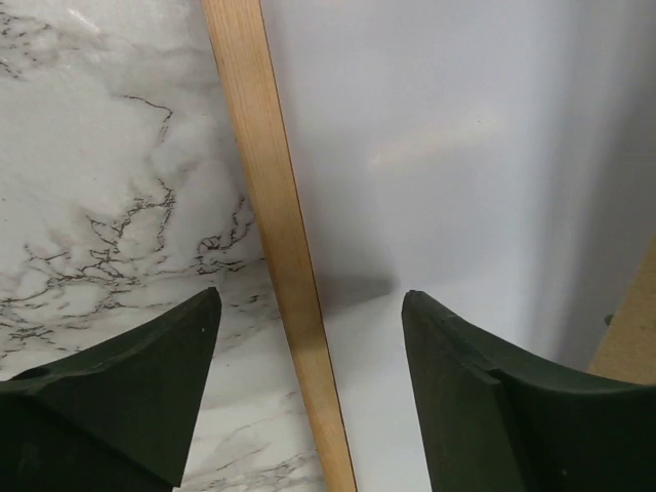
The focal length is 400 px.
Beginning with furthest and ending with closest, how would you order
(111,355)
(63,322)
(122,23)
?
(63,322), (122,23), (111,355)

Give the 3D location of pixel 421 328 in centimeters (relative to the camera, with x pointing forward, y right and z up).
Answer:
(12.1, 2.7, -2.3)

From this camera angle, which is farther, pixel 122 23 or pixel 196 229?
pixel 196 229

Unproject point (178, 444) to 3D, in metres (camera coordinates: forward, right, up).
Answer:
(0.108, -0.041, -0.053)

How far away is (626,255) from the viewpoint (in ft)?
0.59

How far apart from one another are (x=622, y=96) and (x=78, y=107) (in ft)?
0.61

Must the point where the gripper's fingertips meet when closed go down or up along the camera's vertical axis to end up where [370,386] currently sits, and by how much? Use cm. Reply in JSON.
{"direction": "down", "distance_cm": 4.8}

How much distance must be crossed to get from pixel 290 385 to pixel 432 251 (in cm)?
9.0

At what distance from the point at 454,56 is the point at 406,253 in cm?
7.3

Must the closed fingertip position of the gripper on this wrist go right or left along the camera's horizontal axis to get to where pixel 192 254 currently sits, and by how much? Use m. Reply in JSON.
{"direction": "left", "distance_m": 0.045}

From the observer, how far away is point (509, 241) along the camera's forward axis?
0.549 ft

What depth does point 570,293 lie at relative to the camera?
18.7cm

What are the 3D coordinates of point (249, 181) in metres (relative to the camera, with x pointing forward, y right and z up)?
(0.121, -0.025, 0.021)

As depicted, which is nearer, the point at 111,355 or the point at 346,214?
the point at 111,355

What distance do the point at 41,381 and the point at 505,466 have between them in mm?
79

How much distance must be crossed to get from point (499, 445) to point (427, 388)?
1.86 inches

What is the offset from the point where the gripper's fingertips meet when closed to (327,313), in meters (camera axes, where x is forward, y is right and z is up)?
(0.020, 0.005, -0.007)

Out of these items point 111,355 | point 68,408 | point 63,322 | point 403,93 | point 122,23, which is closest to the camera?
point 68,408

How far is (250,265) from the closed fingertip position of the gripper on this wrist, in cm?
2.8

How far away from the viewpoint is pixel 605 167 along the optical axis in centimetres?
15.8

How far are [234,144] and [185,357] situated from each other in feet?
0.23

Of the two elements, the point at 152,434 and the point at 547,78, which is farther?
the point at 547,78

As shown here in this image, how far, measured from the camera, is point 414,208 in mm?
154

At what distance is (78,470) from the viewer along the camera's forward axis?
0.221 ft

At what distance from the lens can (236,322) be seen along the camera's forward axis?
16.6 centimetres

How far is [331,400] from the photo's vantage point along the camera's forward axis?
0.17m

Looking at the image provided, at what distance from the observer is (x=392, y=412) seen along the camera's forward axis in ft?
0.68
